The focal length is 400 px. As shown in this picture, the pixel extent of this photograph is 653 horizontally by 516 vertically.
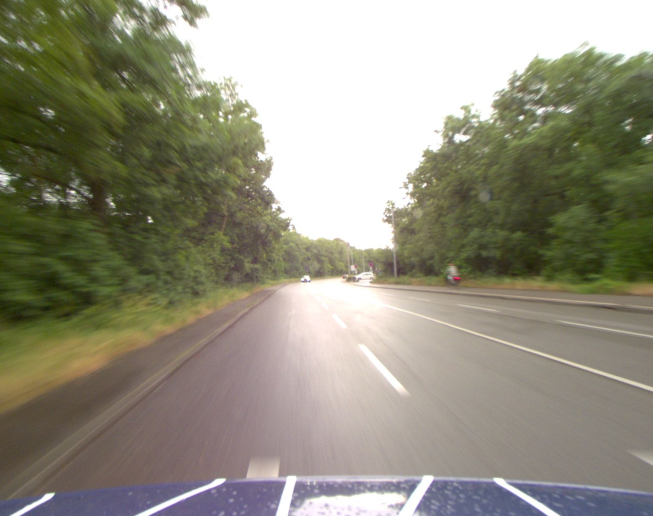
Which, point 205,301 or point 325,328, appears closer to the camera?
point 325,328

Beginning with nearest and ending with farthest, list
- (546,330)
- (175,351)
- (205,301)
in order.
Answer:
1. (175,351)
2. (546,330)
3. (205,301)

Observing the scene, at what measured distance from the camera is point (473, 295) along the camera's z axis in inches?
942

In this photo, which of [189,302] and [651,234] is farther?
[651,234]

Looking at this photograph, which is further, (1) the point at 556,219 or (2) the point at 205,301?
(1) the point at 556,219

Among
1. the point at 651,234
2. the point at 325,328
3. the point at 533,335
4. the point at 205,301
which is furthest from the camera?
the point at 651,234

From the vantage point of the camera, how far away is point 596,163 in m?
21.9

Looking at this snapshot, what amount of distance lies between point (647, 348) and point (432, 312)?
7800 mm

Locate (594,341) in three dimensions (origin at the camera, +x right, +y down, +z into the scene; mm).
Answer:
(5602, 1787, 8988)

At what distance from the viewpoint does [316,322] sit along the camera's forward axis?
43.5 ft

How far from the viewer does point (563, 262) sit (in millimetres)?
25929

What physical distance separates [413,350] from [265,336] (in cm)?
384

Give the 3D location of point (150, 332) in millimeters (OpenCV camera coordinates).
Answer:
(-4194, 1766, 9168)

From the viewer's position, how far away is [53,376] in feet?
17.5

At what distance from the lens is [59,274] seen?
8237 millimetres

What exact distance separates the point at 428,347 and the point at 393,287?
102 ft

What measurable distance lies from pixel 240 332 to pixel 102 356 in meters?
4.49

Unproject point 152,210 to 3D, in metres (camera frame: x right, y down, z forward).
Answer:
(-5.72, -1.51, 12.76)

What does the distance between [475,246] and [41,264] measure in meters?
27.9

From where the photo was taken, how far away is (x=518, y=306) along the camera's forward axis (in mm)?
17399

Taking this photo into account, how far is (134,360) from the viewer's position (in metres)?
7.18

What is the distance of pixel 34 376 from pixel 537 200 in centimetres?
2837

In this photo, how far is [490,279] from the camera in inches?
1146
